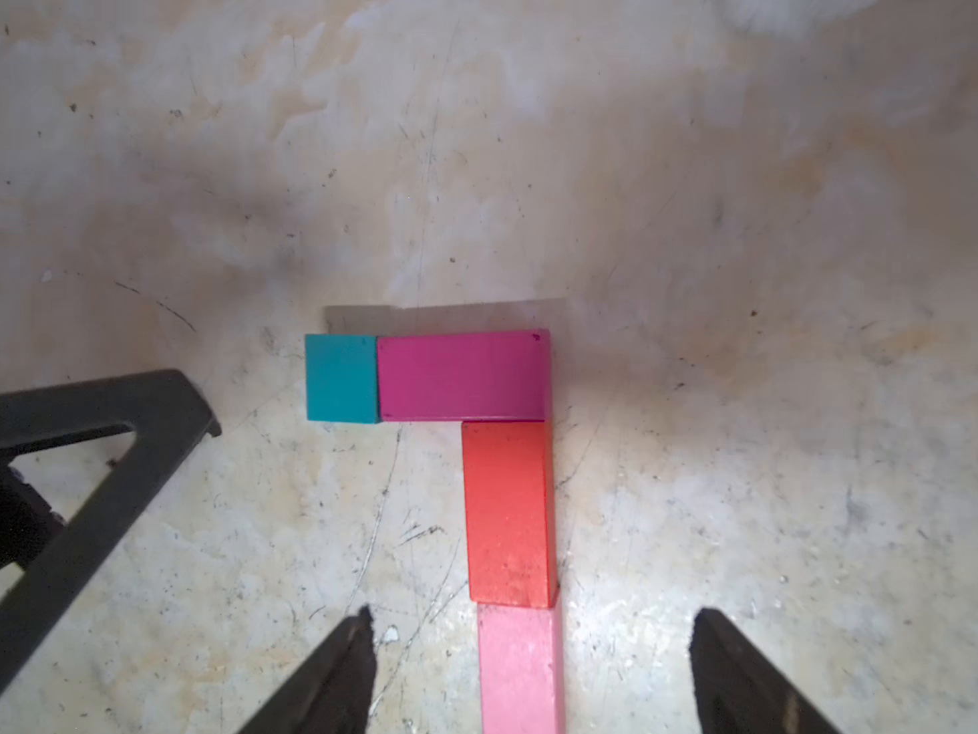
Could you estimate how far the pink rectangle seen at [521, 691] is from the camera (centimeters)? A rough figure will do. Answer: 17 cm
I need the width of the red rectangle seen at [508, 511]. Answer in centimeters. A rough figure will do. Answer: 3 cm
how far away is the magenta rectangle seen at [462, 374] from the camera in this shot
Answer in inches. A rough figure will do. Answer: 6 in
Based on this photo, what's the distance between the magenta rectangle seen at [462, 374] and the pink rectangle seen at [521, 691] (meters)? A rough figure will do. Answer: 0.11 m
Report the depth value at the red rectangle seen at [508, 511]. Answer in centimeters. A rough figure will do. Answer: 16 cm
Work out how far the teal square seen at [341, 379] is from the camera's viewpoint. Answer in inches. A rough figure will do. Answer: 7 in
